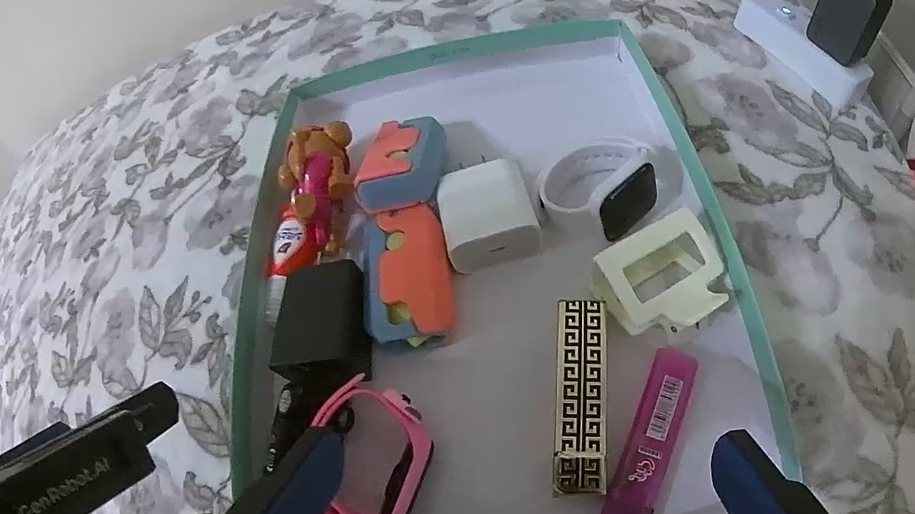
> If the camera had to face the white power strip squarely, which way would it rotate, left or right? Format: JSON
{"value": "right"}
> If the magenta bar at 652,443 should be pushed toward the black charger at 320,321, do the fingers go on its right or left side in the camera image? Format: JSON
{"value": "right"}
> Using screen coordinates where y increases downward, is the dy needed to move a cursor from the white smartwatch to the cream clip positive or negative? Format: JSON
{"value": "positive"}
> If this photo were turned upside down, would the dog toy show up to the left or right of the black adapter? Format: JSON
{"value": "right"}
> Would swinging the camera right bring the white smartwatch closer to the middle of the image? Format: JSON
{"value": "yes"}
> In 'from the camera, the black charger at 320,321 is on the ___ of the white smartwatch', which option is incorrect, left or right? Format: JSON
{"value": "right"}
